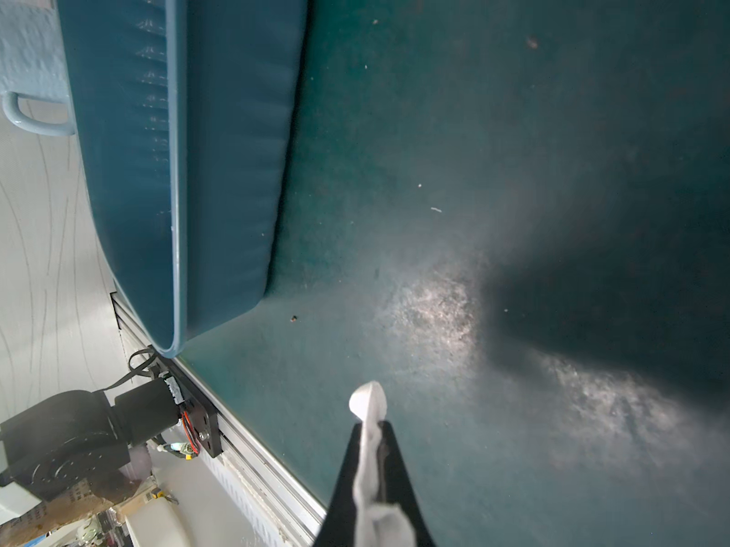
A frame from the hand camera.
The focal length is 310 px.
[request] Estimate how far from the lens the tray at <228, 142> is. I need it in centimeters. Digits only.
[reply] 13.8
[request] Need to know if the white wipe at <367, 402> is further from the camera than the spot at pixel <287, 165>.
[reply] nope
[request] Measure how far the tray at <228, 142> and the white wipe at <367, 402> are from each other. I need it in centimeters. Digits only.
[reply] 12.0
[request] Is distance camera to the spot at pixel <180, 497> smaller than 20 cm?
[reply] nope
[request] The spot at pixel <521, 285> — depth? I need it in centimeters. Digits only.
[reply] 11.6
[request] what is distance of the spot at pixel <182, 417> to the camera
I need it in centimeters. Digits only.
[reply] 38.6
